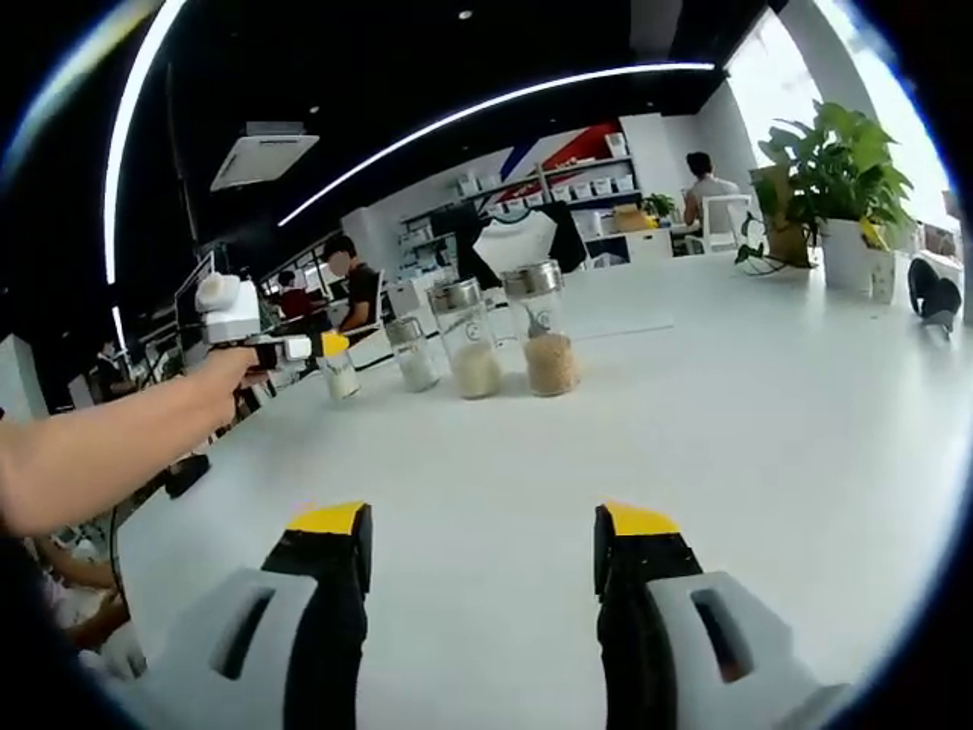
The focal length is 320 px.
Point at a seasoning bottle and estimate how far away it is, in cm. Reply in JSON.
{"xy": [535, 285], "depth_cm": 27.5}
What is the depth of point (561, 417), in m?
0.272
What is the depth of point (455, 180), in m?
5.036
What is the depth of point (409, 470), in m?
0.259
